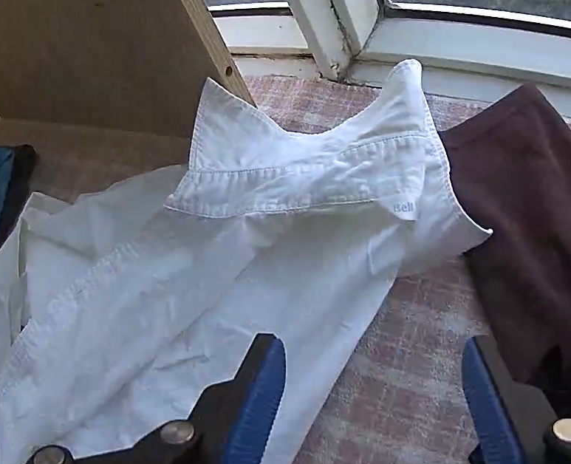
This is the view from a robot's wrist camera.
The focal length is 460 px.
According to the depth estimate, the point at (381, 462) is 9.7 inches from the camera.
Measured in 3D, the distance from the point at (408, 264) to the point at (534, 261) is 3.2 inches.
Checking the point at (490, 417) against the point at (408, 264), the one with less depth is the point at (490, 417).
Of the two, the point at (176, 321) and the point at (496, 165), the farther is the point at (176, 321).
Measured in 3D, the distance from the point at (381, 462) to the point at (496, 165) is 8.2 inches.
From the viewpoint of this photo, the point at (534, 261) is 9.7 inches away.
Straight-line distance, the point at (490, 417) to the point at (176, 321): 10.9 inches.
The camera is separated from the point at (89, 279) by 13.5 inches.
